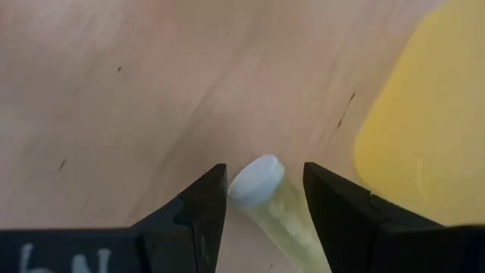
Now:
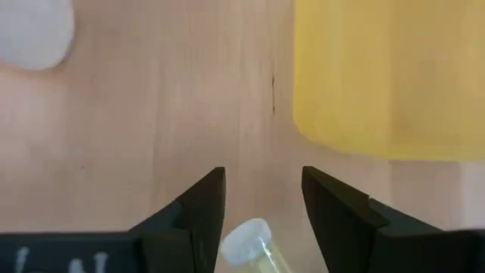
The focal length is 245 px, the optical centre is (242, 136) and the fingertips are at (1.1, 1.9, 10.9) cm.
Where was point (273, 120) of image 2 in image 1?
[331, 139]
